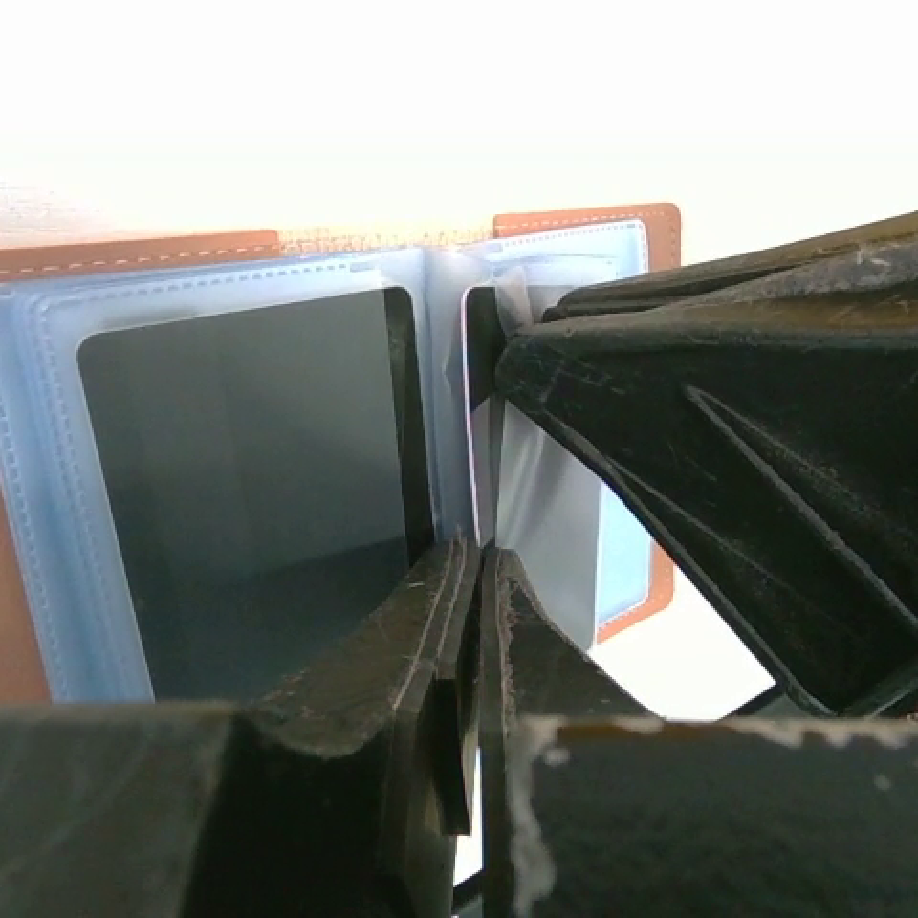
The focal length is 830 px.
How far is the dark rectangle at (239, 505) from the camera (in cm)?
14.2
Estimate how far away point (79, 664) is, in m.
0.123
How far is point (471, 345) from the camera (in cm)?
14.9
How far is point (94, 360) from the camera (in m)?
0.116
